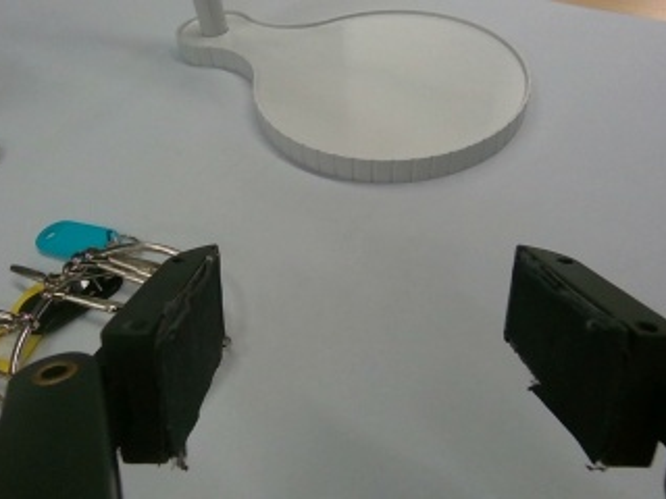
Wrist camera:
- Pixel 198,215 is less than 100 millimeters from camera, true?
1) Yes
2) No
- 2
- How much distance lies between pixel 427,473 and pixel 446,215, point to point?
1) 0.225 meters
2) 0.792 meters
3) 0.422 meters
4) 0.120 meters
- 4
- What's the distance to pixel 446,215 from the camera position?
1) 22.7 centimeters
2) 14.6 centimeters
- 1
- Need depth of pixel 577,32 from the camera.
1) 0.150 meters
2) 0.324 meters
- 2
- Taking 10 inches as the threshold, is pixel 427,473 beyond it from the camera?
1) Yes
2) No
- 2
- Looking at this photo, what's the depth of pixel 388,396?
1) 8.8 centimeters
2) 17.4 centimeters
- 2
